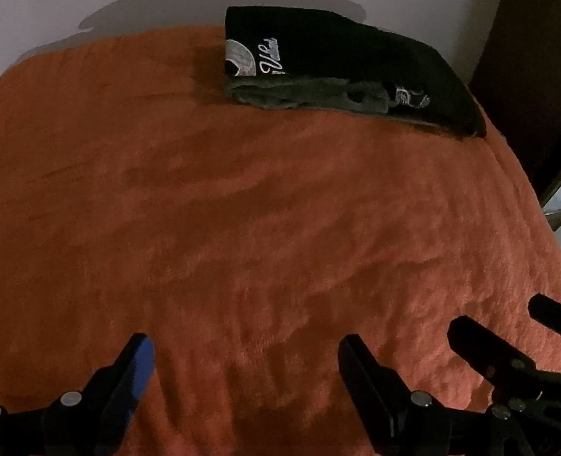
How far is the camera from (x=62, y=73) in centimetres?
57.2

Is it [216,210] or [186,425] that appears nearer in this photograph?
[186,425]

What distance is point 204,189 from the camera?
0.38m

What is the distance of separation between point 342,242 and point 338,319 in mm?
97

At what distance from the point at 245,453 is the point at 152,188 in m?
0.33

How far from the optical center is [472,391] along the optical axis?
27.3 centimetres

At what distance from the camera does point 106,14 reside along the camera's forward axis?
73.1 cm

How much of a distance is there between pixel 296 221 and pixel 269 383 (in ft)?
0.62

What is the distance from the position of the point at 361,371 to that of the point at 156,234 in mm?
305

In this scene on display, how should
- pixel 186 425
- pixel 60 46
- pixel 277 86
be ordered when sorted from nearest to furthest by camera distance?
pixel 186 425
pixel 277 86
pixel 60 46

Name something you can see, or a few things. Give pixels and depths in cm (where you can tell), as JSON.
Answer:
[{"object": "orange bed", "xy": [224, 227], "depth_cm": 35.0}, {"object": "dark wooden door", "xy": [558, 45]}]

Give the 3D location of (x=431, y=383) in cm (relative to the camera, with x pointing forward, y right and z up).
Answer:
(27.5, 17.4, -16.6)

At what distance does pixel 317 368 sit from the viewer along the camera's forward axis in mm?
274

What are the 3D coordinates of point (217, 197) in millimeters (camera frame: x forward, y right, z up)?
(374, -79, 38)

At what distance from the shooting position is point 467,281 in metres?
0.35

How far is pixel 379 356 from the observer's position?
0.29 meters

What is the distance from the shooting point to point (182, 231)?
34.1 cm

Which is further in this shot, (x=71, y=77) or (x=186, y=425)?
(x=71, y=77)
